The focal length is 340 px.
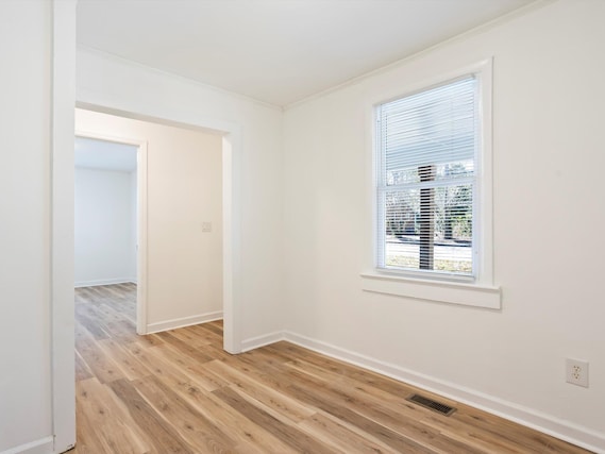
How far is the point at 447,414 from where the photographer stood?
2.22 m

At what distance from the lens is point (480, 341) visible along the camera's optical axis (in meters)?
2.30

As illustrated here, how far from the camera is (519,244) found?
2.14m

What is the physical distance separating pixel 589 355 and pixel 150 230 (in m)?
3.99

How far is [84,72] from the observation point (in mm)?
2433

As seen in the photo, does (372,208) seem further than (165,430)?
Yes

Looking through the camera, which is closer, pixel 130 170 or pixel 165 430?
pixel 165 430

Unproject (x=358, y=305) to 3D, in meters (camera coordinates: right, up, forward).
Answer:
(0.49, -0.69, 3.04)

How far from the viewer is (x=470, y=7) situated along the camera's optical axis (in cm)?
208

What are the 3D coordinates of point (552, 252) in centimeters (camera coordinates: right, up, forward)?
(144, -15, 202)

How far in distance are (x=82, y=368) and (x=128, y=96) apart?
2.32 m

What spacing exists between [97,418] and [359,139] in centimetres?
281

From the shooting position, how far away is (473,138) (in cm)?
236

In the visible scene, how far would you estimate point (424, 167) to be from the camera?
103 inches

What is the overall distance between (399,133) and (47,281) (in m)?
2.57

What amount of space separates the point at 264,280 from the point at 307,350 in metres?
0.83

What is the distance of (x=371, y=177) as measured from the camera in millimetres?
2913

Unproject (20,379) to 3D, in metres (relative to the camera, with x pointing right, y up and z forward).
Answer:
(-1.43, -0.77, 1.72)

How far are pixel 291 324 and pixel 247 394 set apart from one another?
1.23m

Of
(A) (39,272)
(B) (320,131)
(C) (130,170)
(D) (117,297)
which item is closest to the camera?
(A) (39,272)

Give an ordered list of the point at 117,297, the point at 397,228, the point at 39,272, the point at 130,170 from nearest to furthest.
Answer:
1. the point at 39,272
2. the point at 397,228
3. the point at 117,297
4. the point at 130,170

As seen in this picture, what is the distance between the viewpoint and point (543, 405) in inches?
80.4

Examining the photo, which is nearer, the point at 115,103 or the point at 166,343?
the point at 115,103
